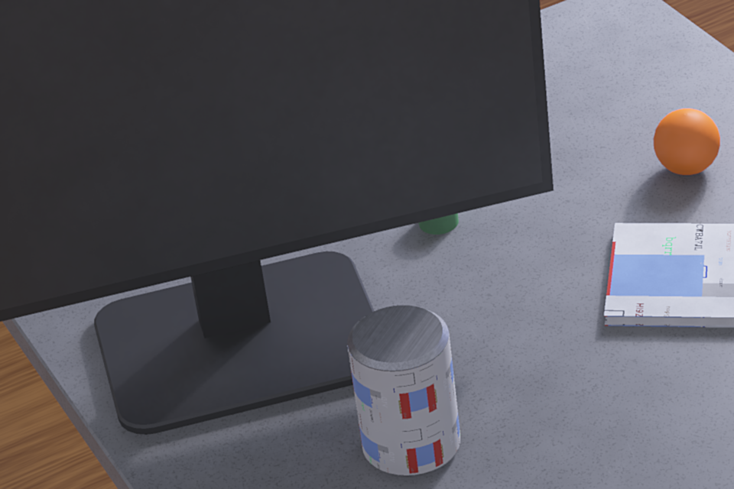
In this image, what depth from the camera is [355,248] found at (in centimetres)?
196.8

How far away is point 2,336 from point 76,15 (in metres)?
1.701

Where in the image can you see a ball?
(686, 141)

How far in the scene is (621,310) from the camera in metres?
1.847

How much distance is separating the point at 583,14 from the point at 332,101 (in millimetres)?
529

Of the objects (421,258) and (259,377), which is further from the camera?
(421,258)

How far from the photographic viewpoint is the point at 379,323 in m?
1.706

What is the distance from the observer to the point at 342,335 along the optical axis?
73.23 inches

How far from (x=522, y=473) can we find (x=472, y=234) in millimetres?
302

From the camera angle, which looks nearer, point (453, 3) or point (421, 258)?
point (453, 3)

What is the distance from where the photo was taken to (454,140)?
181.5 centimetres

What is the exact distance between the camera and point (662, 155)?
1.979 metres

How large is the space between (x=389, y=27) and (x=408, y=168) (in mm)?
129

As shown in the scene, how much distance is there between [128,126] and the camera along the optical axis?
1735 mm

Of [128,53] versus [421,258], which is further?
[421,258]

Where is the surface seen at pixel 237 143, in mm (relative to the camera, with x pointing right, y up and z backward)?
(-98, 77, -1767)

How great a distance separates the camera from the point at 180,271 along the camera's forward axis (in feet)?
5.976

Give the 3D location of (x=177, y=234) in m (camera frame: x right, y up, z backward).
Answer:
(-0.146, 0.007, -1.801)

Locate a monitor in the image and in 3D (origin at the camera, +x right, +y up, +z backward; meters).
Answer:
(246, 173), at (-0.092, 0.054, -1.784)
